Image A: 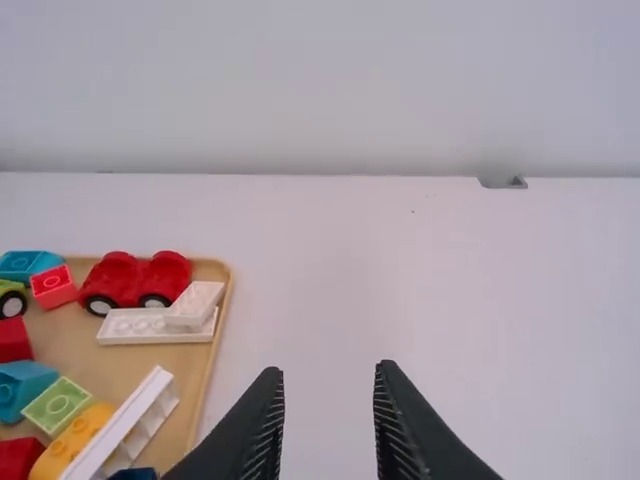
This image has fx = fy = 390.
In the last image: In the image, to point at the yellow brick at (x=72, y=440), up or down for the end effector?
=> down
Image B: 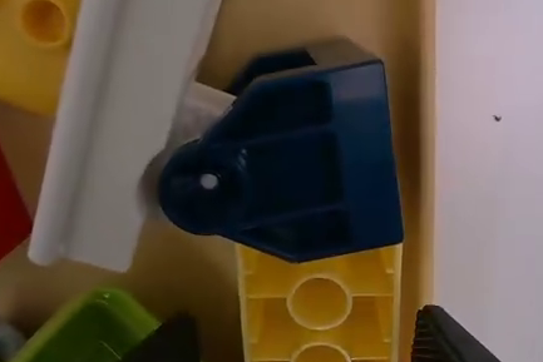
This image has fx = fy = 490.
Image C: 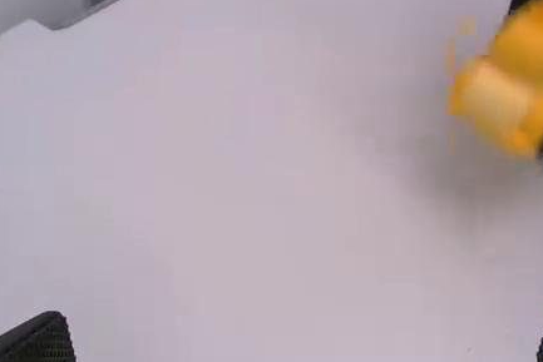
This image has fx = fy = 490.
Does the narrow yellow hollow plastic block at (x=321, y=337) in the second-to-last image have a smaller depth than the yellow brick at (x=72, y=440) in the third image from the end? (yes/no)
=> yes
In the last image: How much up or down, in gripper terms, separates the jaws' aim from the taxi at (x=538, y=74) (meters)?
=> up 0.009
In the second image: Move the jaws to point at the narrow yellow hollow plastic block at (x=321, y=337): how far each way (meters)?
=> right 0.003, down 0.006
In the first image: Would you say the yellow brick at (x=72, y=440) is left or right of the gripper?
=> left
